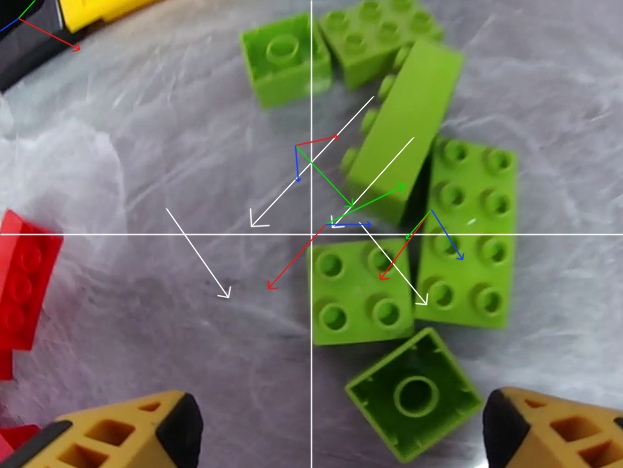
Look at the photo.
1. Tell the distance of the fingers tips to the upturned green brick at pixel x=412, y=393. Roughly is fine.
3 centimeters.
